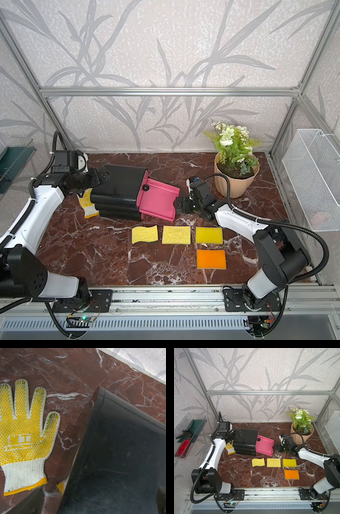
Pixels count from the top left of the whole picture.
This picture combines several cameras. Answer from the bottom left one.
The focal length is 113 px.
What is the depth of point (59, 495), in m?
0.264
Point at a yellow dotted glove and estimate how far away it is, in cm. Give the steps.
Position in the image: (18, 433)
Endpoints: (14, 392), (40, 485)
Span in the image = √((40 - 14)² + (485 - 392)²) = 97 px
True span ≈ 20.5 cm
Depth = focal length · true span / span in the image = 113 · 20.5 / 97 = 23.9 cm
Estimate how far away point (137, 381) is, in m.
0.412
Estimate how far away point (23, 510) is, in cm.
7.2
